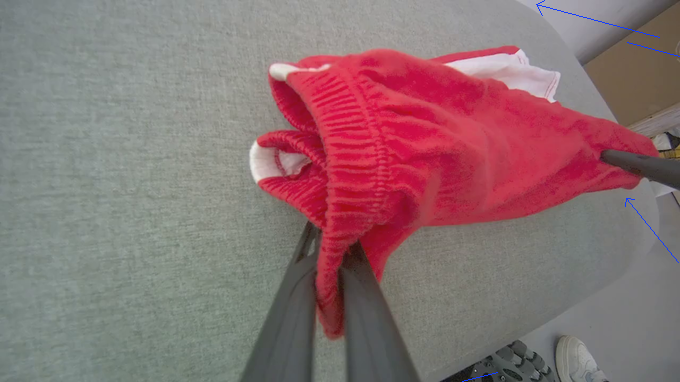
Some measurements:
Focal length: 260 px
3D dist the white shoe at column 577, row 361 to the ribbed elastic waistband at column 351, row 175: 101.5 centimetres
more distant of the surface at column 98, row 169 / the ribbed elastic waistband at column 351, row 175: The surface at column 98, row 169
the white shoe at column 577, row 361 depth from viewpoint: 68.9 centimetres
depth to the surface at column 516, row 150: 20.4 centimetres
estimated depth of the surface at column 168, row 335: 10.9 centimetres
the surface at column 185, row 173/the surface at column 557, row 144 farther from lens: The surface at column 557, row 144
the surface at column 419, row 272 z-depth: 16.4 centimetres
